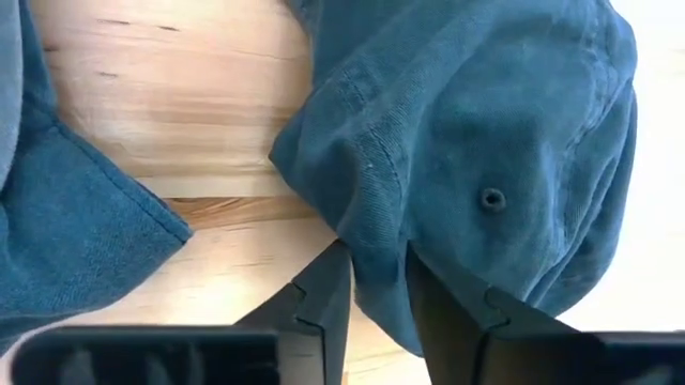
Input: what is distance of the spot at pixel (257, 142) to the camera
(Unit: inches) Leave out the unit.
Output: 5.9
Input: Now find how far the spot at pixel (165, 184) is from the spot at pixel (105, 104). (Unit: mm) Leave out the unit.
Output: 35
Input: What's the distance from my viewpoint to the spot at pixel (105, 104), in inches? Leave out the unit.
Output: 4.9
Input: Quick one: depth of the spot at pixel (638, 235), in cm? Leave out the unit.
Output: 29.1
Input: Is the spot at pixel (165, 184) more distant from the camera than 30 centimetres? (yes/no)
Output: No
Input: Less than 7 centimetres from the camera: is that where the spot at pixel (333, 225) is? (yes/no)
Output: No
